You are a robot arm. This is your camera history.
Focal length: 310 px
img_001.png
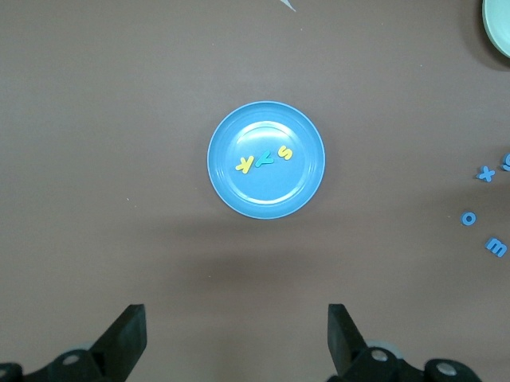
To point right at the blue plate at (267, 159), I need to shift twenty-seven millimetres to the right and ninety millimetres up.
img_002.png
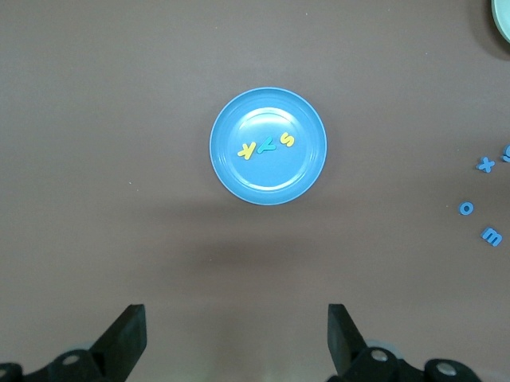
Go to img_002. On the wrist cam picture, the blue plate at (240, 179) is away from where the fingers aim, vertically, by fifty-five millimetres up.
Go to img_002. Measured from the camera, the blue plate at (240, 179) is five hundred forty millimetres away.
